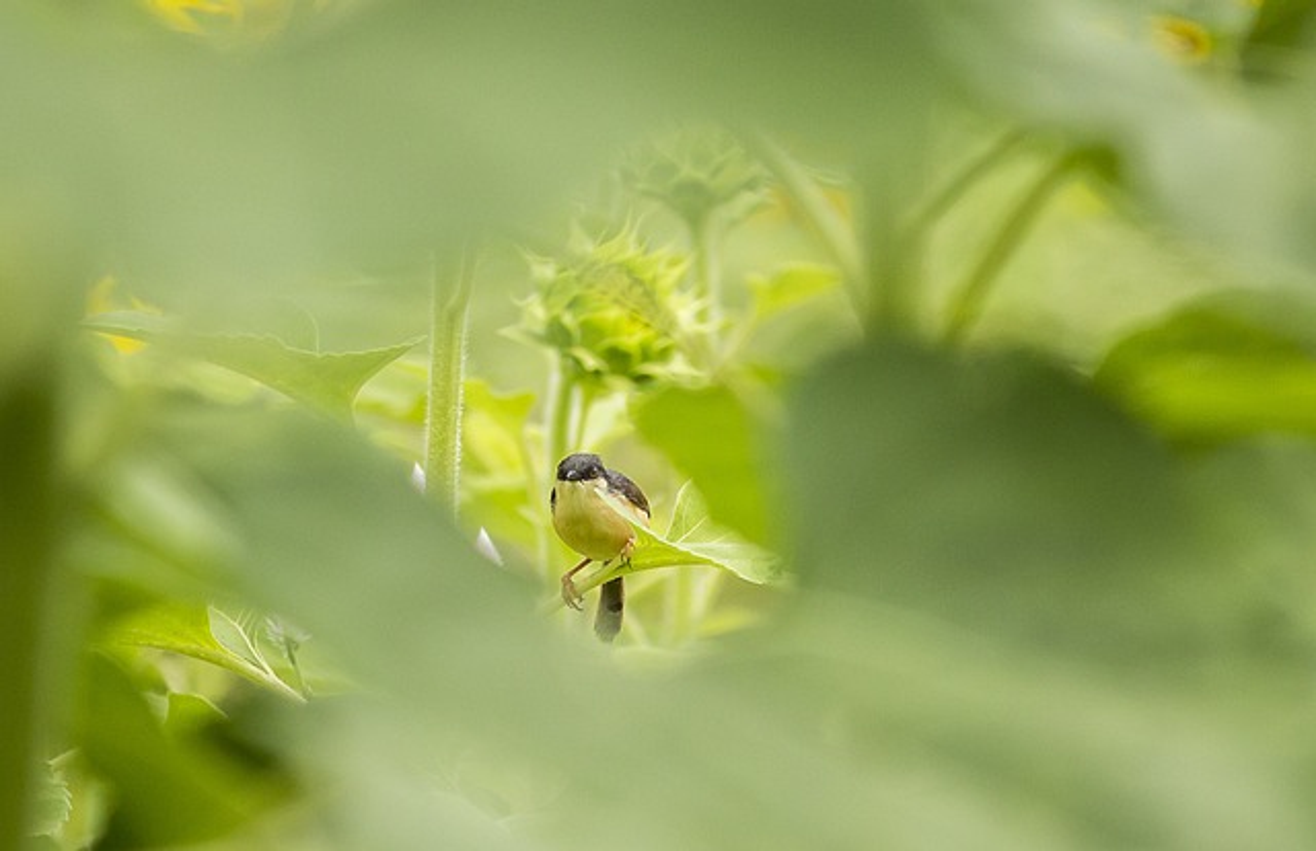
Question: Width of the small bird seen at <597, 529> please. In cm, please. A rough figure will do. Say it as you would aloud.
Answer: Five centimetres.

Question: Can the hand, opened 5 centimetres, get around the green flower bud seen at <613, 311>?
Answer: Nope.

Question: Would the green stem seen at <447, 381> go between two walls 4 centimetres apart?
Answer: Yep.

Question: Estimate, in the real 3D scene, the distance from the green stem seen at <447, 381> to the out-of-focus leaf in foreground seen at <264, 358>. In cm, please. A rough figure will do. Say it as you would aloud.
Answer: Eighteen centimetres.

